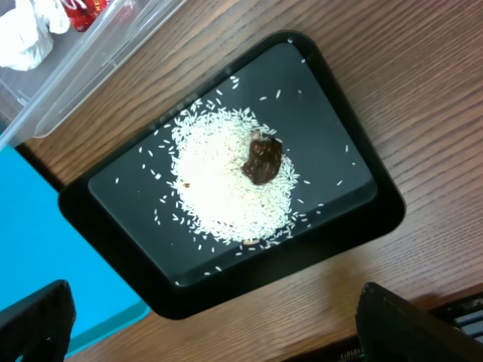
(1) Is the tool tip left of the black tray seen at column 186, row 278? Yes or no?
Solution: no
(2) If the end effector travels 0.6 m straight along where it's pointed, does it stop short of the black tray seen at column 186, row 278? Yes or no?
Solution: no
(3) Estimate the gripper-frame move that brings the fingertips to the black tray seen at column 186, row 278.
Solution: 0.033 m left, then 0.193 m down, then 0.228 m forward
